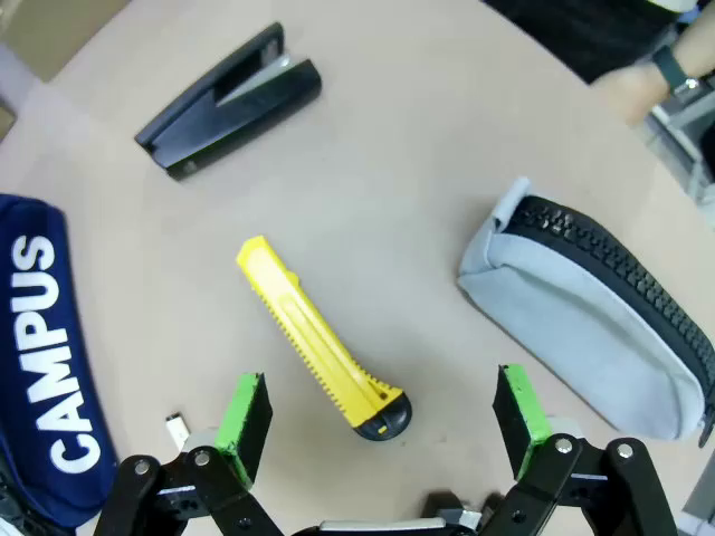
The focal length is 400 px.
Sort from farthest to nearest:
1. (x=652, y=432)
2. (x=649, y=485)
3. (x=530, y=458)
(x=652, y=432) > (x=530, y=458) > (x=649, y=485)

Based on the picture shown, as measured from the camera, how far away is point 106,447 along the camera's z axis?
21.3 centimetres

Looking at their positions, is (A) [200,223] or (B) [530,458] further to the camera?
(A) [200,223]

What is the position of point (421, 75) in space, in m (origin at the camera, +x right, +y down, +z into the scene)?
(0.048, -0.147, 0.270)

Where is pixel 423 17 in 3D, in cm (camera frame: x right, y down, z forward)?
(5.4, -20.7, 27.6)

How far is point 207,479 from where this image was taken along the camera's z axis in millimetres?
88

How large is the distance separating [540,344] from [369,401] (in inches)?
4.56

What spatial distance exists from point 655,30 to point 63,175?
23.05 inches

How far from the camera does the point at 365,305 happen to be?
0.249 metres

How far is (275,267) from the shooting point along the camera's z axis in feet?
0.795

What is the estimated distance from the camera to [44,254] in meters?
0.206

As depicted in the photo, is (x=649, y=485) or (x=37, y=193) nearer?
(x=649, y=485)

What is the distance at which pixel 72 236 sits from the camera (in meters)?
0.231

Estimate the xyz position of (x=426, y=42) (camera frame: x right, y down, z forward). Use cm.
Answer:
(5.4, -17.9, 27.3)

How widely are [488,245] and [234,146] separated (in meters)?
0.169

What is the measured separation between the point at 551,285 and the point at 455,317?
78 millimetres

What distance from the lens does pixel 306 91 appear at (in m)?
0.238

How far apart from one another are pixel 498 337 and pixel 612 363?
7.8 centimetres

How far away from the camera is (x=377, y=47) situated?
268mm

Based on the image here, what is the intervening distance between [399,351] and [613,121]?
274mm

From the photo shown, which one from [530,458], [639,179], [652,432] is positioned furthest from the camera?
[639,179]

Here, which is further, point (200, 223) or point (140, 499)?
point (200, 223)

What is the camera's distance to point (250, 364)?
0.238m
